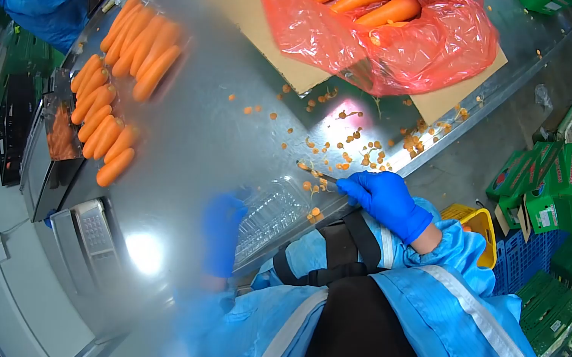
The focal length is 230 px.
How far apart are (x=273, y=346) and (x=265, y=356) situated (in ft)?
0.042

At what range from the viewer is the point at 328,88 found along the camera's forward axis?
17.39 inches

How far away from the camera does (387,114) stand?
0.431m

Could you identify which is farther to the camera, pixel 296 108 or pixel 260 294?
pixel 296 108

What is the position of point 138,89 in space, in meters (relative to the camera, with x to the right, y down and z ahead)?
(-0.369, -0.224, 0.466)

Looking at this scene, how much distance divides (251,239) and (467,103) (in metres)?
0.589

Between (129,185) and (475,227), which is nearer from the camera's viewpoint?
(129,185)

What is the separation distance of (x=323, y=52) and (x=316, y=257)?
0.300 meters

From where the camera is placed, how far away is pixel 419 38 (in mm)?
230

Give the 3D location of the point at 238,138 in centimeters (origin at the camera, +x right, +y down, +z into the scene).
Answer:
(-10.1, -8.5, 48.7)

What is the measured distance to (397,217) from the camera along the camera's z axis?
0.307 meters

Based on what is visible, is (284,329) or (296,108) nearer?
(284,329)

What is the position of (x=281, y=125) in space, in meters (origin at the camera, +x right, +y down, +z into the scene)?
(-0.010, -0.108, 0.472)

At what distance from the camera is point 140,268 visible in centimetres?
59.7

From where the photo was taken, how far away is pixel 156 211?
0.549 m

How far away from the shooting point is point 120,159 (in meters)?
0.509

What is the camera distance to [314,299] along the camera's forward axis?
222 millimetres

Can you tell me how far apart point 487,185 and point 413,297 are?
1.406 metres

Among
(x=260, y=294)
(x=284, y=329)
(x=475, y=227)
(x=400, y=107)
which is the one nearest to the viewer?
(x=284, y=329)

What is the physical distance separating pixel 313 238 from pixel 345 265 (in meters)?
0.087

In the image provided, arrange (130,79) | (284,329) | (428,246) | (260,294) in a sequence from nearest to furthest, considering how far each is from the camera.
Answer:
(284,329)
(260,294)
(428,246)
(130,79)

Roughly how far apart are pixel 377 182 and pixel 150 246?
61.0 cm

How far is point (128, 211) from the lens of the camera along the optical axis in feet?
1.897
